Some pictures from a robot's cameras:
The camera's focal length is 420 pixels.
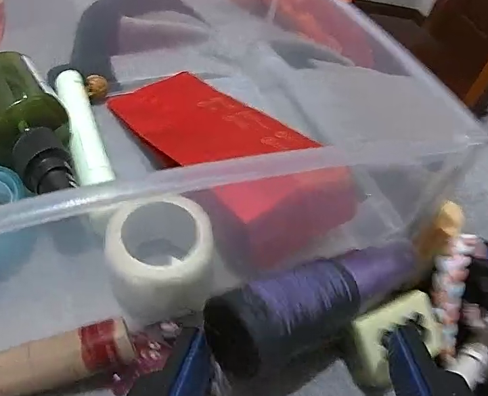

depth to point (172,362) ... 10 cm.
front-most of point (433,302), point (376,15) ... Point (433,302).
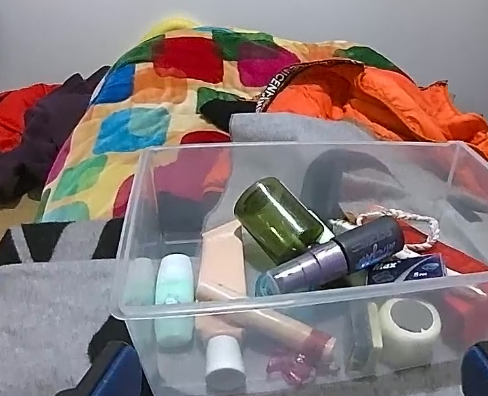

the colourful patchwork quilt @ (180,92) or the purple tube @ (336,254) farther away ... The colourful patchwork quilt.
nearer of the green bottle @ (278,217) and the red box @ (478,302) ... The red box.
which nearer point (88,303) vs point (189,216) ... Point (88,303).
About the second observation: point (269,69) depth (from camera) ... 87 cm.
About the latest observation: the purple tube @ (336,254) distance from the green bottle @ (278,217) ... 5 cm.
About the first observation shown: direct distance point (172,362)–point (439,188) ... 10 cm.
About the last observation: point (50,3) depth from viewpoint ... 150 cm.
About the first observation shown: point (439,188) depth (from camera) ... 13 cm.
